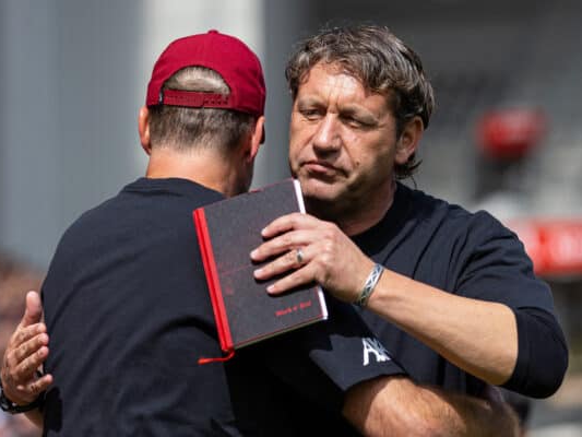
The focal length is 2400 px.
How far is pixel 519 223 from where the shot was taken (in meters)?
37.4

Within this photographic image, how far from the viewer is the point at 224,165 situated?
4907 millimetres

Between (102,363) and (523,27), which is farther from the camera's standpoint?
(523,27)

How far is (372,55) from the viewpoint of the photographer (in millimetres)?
5601

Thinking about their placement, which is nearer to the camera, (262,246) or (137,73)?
(262,246)

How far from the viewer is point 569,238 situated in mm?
37976

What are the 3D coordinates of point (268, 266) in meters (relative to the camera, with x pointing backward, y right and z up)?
(-4.46, -0.04, -0.09)

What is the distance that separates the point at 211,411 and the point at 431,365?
0.73 m

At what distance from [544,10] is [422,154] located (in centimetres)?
588

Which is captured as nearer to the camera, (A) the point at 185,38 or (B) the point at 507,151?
(A) the point at 185,38

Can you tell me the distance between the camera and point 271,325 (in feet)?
14.4

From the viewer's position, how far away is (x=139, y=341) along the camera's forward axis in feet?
15.1

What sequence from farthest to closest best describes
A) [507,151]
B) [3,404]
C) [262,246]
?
[507,151], [3,404], [262,246]

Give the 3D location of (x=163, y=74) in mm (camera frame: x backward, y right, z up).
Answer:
(-5009, -267, 300)

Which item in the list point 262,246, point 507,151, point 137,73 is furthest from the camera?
point 507,151

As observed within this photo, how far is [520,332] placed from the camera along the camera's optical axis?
4.67 metres

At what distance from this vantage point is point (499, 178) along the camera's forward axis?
43104 mm

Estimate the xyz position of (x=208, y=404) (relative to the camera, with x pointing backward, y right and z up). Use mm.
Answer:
(-4556, -157, -353)

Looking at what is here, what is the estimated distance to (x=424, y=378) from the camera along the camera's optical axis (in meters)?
5.13

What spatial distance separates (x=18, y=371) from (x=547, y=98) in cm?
3973

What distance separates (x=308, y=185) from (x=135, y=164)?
24462 mm

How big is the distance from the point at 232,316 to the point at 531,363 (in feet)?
2.04

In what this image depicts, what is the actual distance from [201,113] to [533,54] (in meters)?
41.1
